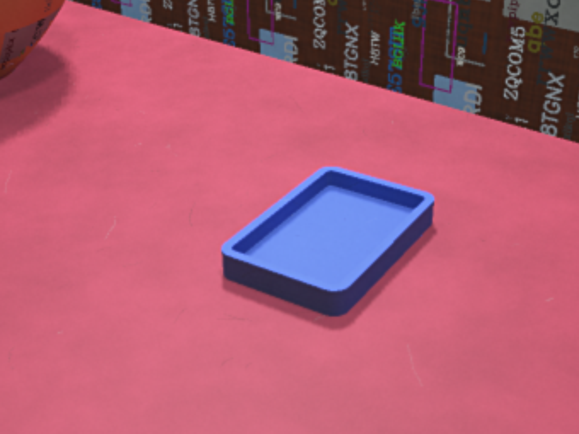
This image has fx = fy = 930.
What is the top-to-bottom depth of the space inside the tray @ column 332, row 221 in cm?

1.0

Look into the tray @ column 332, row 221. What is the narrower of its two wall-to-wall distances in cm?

6.2

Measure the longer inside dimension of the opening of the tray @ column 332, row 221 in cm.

9.9

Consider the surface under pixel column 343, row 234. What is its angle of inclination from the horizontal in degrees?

0

